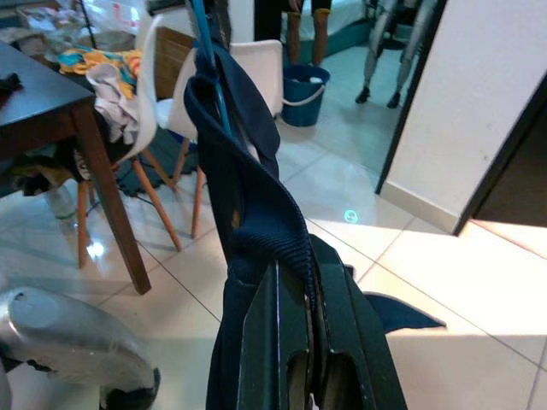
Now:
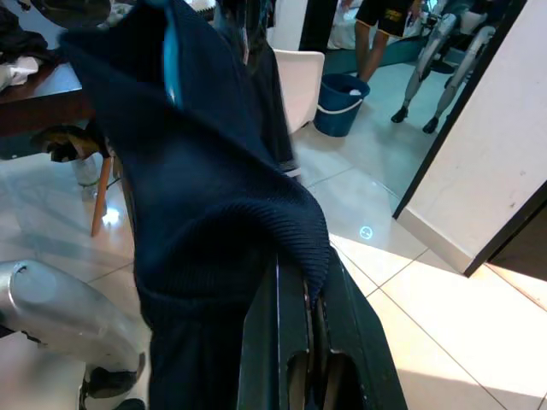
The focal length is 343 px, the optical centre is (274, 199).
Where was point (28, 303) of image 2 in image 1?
[32, 329]
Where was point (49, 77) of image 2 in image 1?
[6, 105]
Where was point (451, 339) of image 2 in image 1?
[453, 297]
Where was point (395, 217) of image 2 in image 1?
[377, 192]
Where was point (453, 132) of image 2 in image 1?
[417, 100]
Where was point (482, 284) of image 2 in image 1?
[471, 240]
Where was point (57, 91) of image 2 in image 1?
[16, 118]
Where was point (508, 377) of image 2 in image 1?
[511, 321]
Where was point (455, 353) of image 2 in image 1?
[459, 309]
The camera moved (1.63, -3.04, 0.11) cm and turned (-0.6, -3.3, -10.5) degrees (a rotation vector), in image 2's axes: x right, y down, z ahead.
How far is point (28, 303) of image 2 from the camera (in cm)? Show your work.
Match in image 1: (32, 329)
Lens distortion: small
With the camera's turn undone = (32, 329) rotated by (0.6, 3.3, 10.5) degrees = (43, 277)
Disparity in y = 277 − 303 = -26 px
Pixels from centre = 277 − 199 = 78 px
Depth = (focal length × move down − pixels from centre × move ahead) ÷ disparity = (343 × (-3.04) − 78 × 0.11) ÷ (-26) = (-1042.72 − 8.58) ÷ (-26) = -1051.3 ÷ (-26) = 40.4 cm
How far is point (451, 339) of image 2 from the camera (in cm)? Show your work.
Match in image 1: (453, 297)
Lens distortion: small
With the camera's turn undone = (453, 297) rotated by (0.6, 3.3, 10.5) degrees = (457, 330)
Disparity in y = 330 − 339 = -9 px, too small to triangulate
Depth ≈ 102.1 cm
